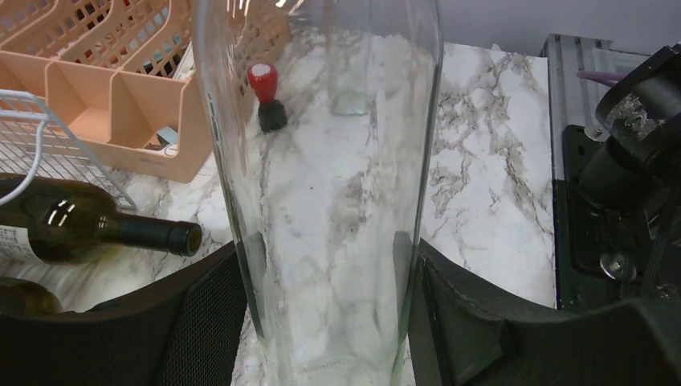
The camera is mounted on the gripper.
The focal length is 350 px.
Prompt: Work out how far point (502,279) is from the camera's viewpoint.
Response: 31.7 cm

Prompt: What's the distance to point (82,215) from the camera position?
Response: 28.4 cm

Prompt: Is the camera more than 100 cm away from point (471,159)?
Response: No

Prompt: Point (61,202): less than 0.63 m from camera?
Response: Yes

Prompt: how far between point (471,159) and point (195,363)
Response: 37.7 cm

